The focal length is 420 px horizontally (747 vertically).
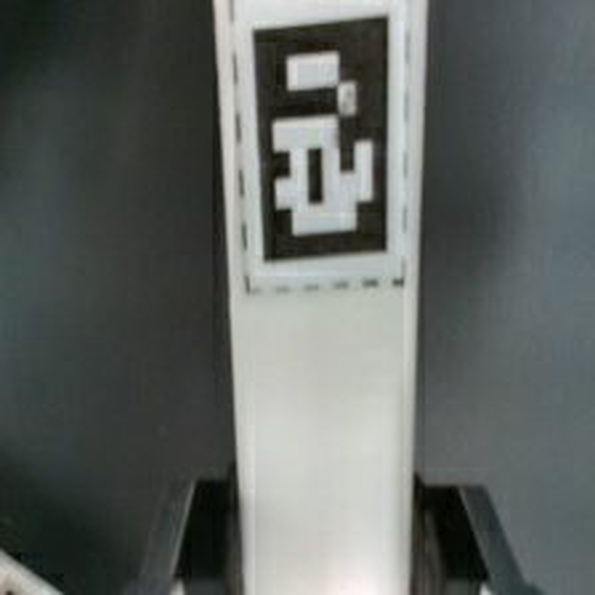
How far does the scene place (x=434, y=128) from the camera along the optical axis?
0.11 meters

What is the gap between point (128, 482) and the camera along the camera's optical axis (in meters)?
0.14

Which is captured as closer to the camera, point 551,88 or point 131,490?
point 551,88

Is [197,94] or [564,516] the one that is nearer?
[197,94]

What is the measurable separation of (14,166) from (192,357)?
0.06 m

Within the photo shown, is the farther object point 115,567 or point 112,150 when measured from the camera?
point 115,567

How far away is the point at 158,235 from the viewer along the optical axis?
119mm

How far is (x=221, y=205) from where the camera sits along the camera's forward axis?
0.383 ft

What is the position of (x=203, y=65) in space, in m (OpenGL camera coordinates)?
(-0.026, 0.033, -0.109)

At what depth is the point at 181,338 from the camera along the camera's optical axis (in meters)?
0.12

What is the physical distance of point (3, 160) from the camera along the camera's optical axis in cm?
11.6

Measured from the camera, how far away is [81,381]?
12.9 cm

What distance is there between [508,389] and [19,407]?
150 millimetres

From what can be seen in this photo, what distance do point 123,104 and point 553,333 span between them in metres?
0.12

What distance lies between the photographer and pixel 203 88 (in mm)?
111

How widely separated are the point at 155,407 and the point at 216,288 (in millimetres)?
30

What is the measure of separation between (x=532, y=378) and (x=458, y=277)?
0.03 meters

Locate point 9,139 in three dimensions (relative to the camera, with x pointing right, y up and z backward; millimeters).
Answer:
(-80, 24, -115)

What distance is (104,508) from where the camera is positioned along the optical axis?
0.452 ft

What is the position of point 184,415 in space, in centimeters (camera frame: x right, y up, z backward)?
(-3.6, -2.1, -13.0)

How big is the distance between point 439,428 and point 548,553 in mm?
46
